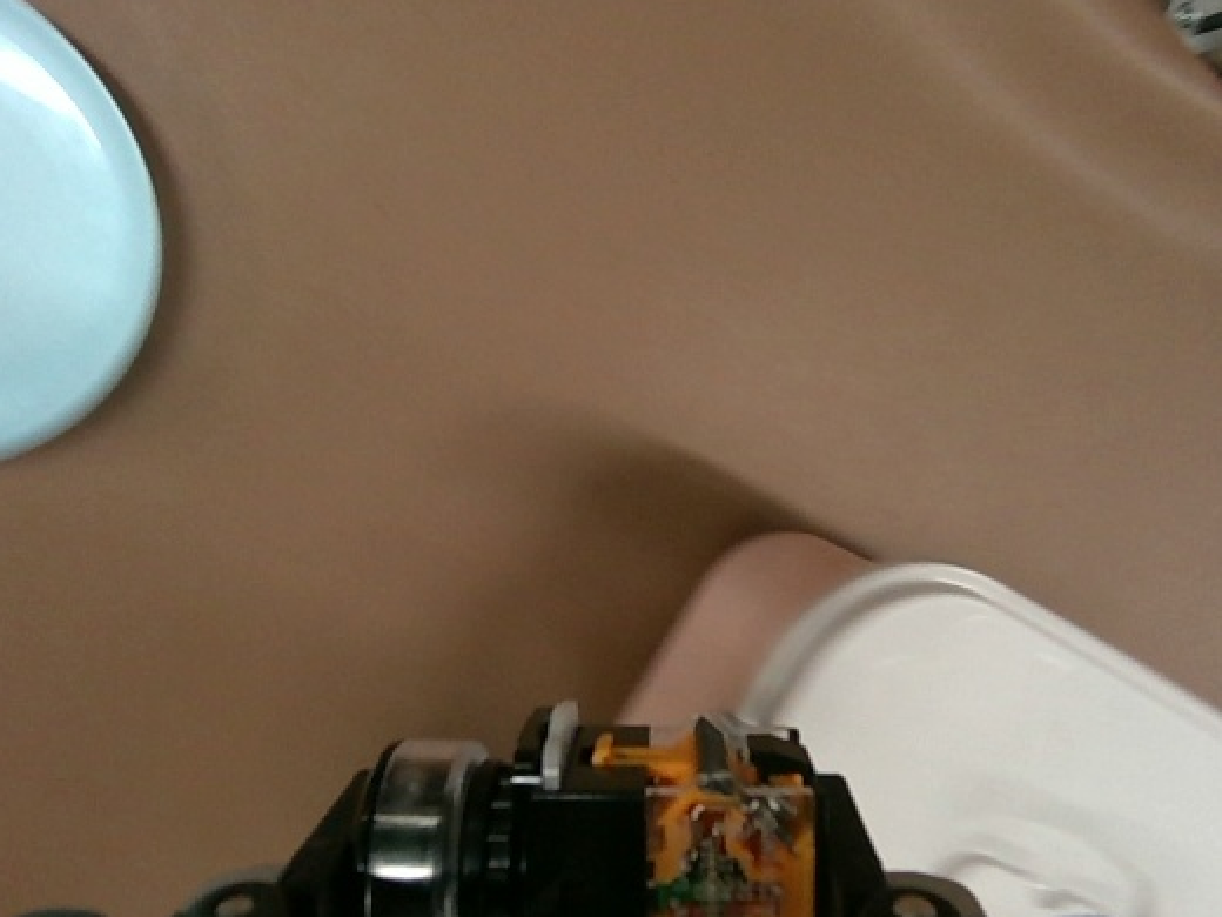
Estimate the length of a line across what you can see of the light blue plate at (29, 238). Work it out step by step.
Physical span: about 16.3 cm
Edges: (29, 8), (29, 447)
Span in pixels = 447 - 8 = 439 px
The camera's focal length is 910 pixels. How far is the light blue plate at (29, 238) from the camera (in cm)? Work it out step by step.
Depth = focal length * physical span / span in pixels = 910 * 16.3 / 439 = 33.8 cm
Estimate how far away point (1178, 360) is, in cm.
50.9
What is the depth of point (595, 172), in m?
0.41
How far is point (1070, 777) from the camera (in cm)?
35.8
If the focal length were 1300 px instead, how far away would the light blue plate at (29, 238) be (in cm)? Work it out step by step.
Depth = focal length * physical span / span in pixels = 1300 * 16.3 / 439 = 48.3 cm
